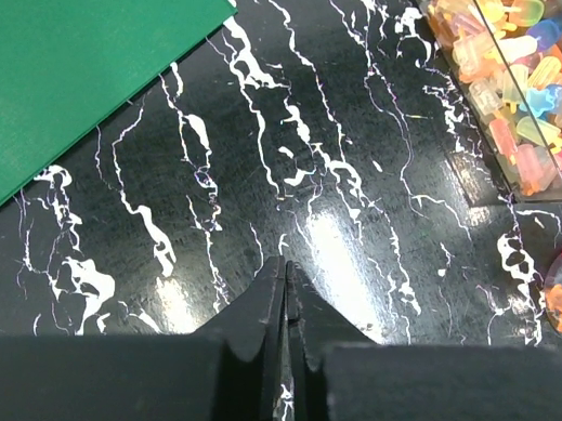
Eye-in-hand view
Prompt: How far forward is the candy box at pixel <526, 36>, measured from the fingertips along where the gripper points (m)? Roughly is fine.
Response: 0.22

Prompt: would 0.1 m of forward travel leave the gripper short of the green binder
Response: yes

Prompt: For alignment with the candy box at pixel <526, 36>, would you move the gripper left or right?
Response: right

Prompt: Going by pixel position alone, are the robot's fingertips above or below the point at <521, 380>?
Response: above

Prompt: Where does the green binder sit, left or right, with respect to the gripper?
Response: left

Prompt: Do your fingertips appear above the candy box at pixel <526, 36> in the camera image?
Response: no

